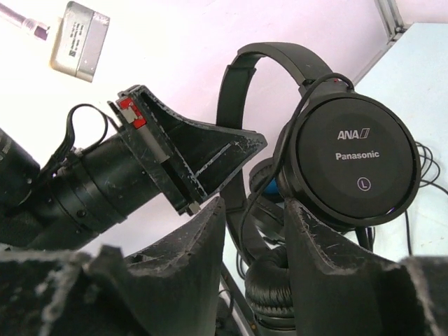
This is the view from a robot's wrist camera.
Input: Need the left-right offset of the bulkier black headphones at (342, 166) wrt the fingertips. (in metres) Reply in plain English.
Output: The TCP must translate sideways to align with the bulkier black headphones at (342, 166), by 0.041 m to the right.
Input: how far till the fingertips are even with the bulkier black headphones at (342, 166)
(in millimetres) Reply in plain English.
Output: The forward distance from the fingertips along the tool axis to the bulkier black headphones at (342, 166) is 9 mm.
